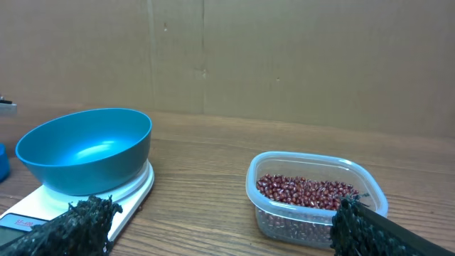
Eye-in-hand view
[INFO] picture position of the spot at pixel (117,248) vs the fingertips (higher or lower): lower
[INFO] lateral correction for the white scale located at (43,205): left
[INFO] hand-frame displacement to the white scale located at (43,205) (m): left by 0.241, down by 0.150 and forward by 0.158
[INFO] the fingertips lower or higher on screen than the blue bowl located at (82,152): lower
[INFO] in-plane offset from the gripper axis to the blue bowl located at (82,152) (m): left by 0.236 and down by 0.124
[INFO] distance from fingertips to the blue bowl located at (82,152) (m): 0.366
